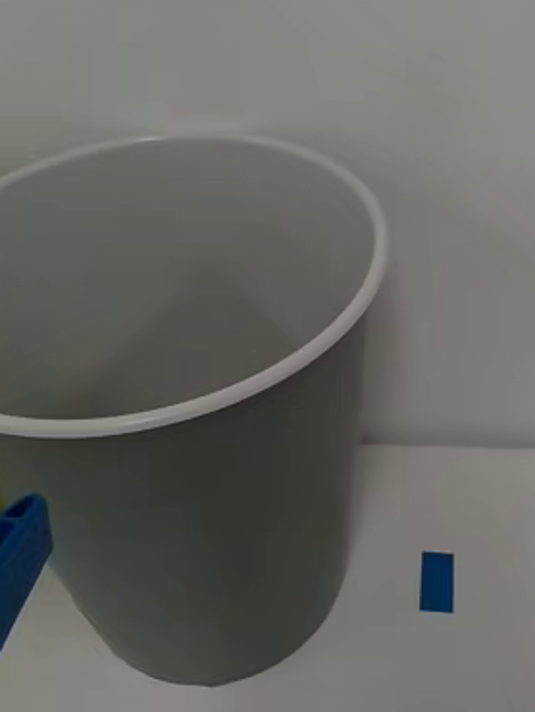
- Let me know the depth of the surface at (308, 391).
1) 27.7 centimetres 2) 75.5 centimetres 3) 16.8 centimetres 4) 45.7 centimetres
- 1)
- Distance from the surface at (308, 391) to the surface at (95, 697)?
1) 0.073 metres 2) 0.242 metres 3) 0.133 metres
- 2)
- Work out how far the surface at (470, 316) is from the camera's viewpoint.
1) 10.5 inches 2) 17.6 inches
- 2)
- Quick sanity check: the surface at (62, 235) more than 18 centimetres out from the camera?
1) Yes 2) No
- 1)
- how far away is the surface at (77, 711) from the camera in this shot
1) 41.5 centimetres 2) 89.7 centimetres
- 1)
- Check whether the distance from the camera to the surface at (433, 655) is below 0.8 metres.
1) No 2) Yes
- 2)
